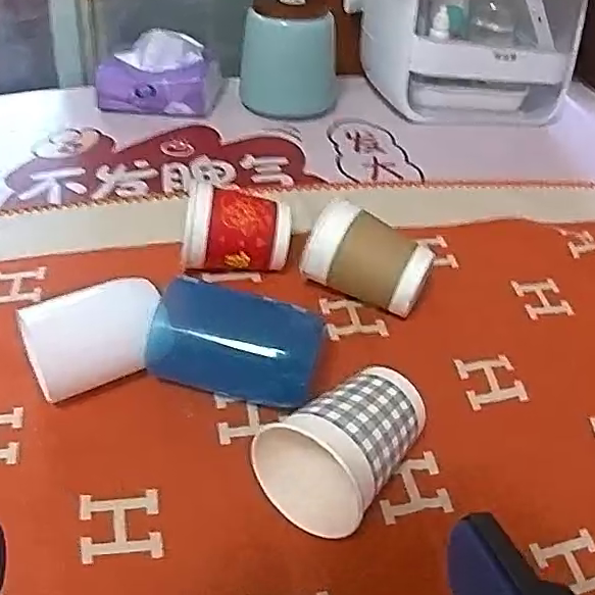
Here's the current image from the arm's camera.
(1) I'm about to grab the blue cup near (213,339). How wide is it (millimeters)? Answer in JSON.
Solution: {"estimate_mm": 64}
(2) Is the breadth of the grey checked paper cup near (327,459) smaller than 100 mm? Answer in JSON.
Solution: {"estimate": true}
(3) Which is closest to the camera between the grey checked paper cup near (327,459) and the blue cup near (213,339)? Answer in JSON.
Solution: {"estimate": "grey checked paper cup"}
